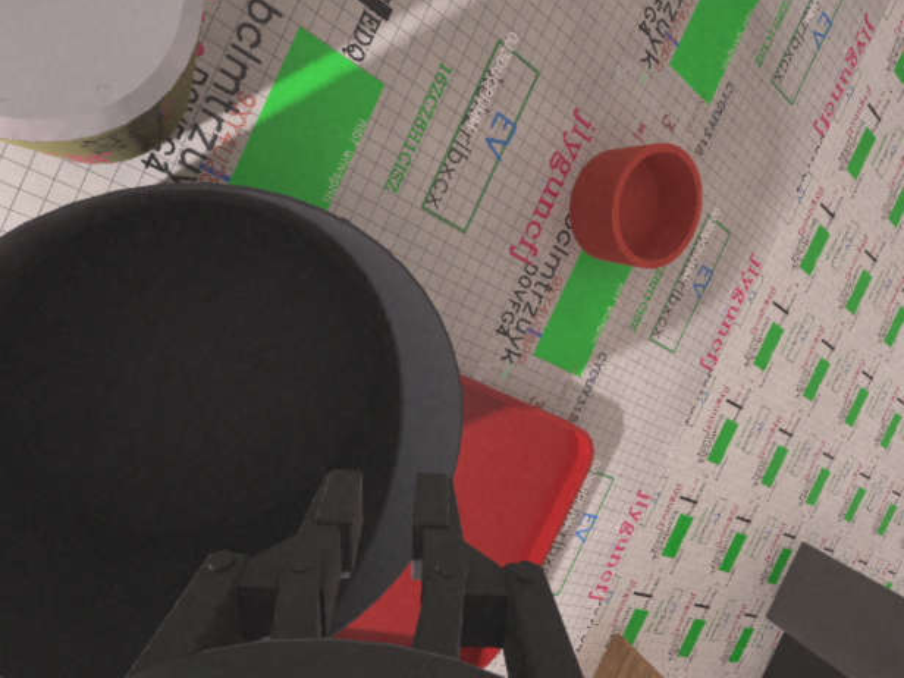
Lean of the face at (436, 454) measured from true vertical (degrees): 0°
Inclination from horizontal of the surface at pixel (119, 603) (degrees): 87°
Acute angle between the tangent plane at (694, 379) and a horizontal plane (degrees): 0°
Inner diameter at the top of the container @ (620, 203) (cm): 5.8 cm
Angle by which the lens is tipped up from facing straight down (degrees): 31°
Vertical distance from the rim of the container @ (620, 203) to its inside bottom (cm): 2.7 cm
